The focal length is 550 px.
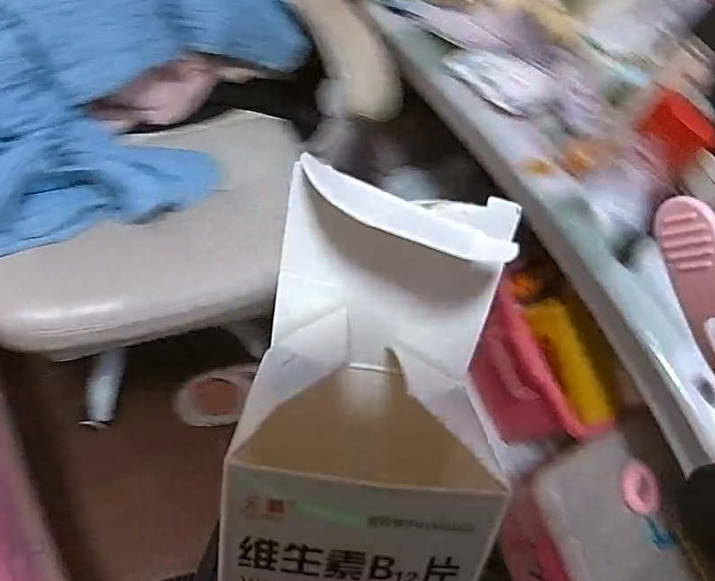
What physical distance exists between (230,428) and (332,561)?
3.403ft

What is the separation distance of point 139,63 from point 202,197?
22.5 centimetres

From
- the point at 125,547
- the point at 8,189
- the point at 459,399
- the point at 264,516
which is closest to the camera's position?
the point at 264,516

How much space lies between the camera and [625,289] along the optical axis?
51.5cm

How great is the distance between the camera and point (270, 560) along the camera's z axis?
0.066 m

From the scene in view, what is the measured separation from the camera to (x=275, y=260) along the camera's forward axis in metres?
0.715

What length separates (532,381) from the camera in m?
0.680

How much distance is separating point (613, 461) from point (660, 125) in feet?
1.379

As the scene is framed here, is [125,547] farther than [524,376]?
Yes

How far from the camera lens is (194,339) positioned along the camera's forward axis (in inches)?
44.17

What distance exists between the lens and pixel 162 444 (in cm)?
98.9

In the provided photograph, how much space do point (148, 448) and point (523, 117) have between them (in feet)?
2.859

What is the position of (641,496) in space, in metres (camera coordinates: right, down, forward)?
(0.372, 0.248, 0.599)

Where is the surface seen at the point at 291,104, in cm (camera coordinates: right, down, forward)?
(-10.6, -31.9, 88.6)

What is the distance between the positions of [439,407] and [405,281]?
0.82 inches

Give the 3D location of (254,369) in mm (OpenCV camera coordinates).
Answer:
(-209, 158, 1087)

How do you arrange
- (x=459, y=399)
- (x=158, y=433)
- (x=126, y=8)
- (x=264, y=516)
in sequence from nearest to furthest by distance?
(x=264, y=516) < (x=459, y=399) < (x=126, y=8) < (x=158, y=433)

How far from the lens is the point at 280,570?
0.218 ft

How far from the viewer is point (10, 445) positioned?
0.701 m

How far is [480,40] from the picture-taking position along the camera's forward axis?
2.067 feet

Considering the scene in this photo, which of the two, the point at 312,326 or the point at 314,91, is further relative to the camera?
the point at 314,91

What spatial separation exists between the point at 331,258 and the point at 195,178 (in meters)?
0.703

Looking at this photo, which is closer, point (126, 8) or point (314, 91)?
point (126, 8)
